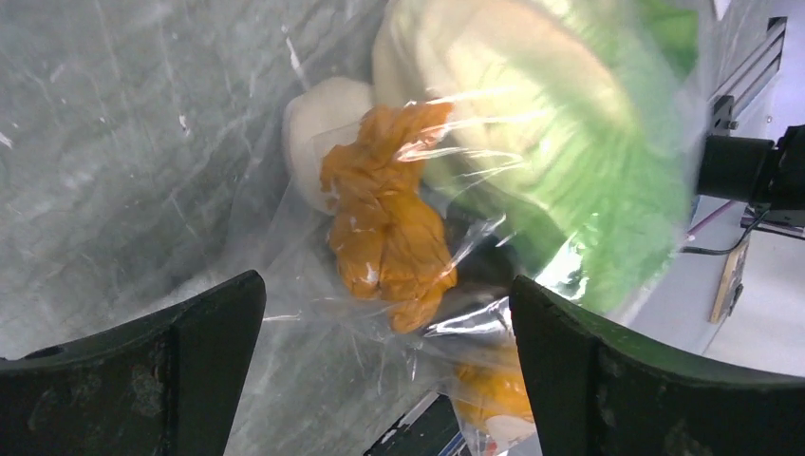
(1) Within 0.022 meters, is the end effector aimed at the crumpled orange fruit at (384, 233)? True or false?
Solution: true
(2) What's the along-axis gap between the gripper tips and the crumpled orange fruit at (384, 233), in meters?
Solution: approximately 0.012 meters
